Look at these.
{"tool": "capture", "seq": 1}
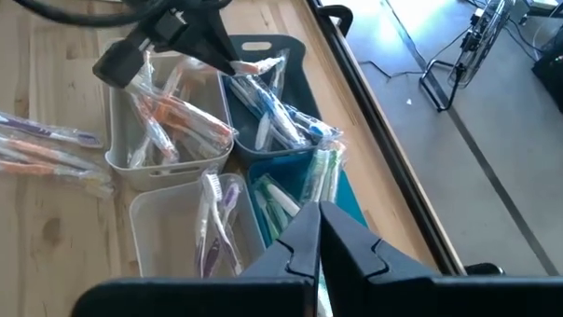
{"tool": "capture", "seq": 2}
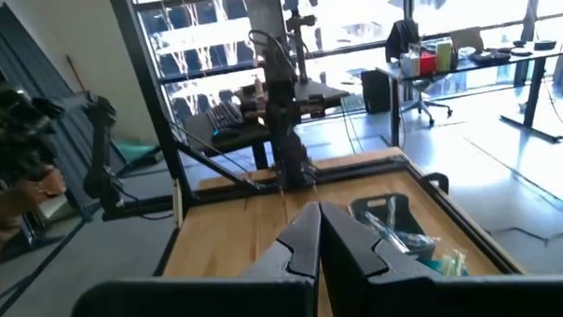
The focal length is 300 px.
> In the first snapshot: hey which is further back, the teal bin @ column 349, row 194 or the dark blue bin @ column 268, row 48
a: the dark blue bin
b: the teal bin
a: the dark blue bin
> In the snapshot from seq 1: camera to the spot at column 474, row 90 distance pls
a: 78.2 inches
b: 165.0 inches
a: 78.2 inches
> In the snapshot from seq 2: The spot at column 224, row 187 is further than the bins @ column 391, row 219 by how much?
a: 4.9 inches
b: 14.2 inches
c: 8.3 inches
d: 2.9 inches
b: 14.2 inches
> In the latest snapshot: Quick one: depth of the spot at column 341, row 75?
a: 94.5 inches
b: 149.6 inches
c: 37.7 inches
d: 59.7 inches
b: 149.6 inches
